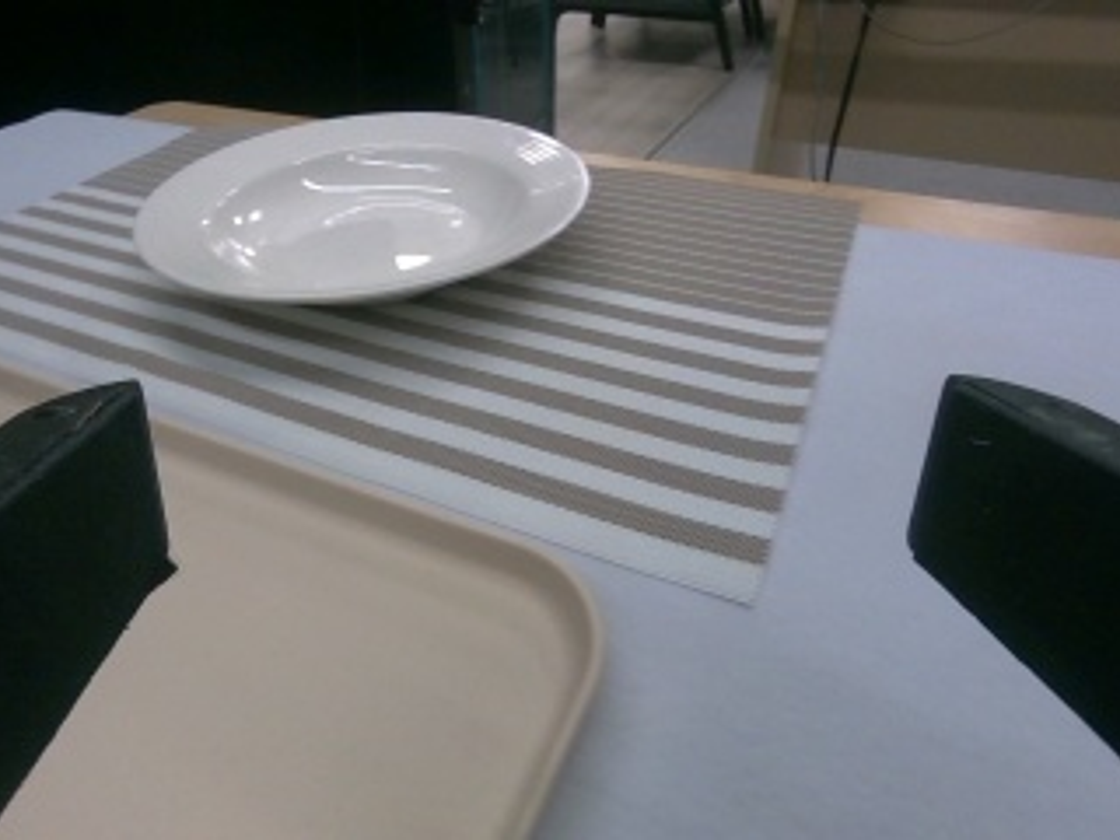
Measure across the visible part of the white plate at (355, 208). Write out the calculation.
Real size ≈ 20.7 cm
Edges: (137, 227), (587, 189)
Size in pixels = sqrt((587 - 137)^2 + (227 - 189)^2) = 452 px
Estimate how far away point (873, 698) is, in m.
0.19
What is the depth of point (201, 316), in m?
0.35
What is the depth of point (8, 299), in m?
0.37
